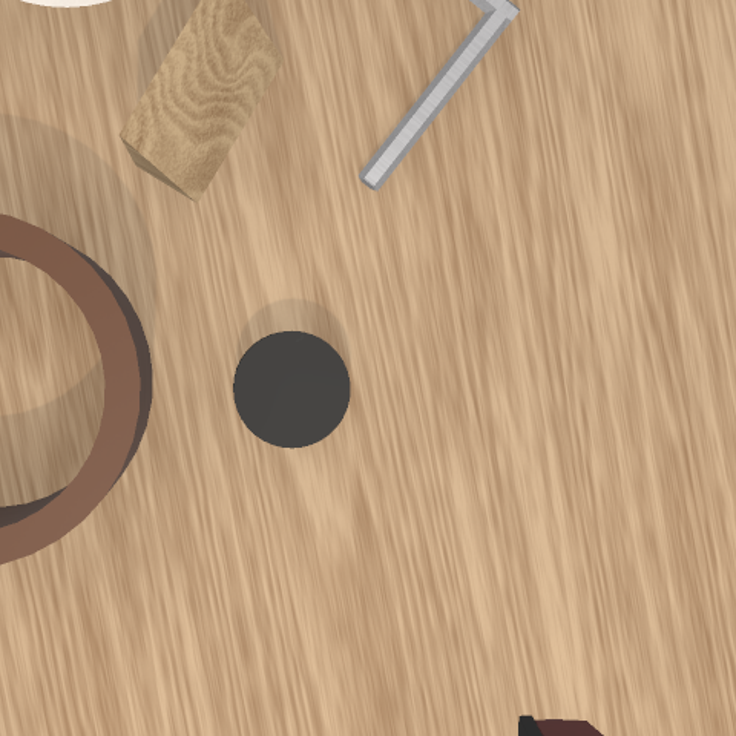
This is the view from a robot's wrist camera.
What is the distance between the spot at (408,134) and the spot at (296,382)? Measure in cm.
About 8.2 centimeters
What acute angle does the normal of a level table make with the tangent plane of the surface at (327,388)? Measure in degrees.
About 90°
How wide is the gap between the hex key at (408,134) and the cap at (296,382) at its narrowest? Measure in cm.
About 4.8 centimeters
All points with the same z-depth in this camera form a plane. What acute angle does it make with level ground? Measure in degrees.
About 7°
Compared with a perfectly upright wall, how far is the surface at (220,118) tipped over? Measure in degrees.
About 23°
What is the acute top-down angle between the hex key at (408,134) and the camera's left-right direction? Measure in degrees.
About 52°
